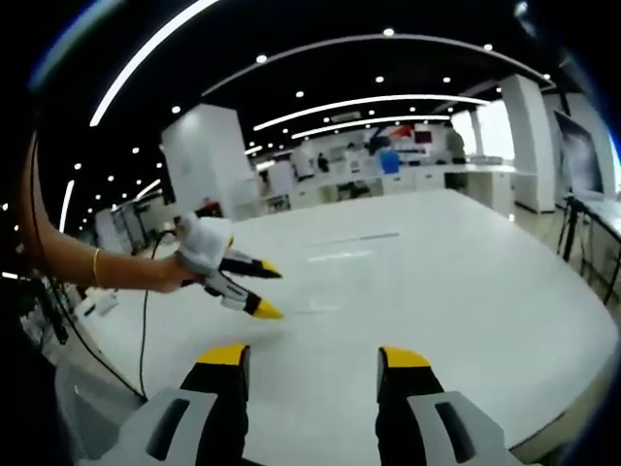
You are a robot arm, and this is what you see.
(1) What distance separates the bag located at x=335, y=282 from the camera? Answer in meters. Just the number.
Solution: 0.425
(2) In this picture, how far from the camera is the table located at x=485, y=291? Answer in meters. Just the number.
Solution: 0.261
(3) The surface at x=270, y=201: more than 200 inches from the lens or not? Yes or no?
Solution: no
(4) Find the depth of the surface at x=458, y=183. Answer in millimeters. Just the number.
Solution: 2620
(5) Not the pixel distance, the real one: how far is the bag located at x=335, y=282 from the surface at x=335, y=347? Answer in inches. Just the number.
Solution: 6.8
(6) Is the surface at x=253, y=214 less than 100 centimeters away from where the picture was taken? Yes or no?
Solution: no
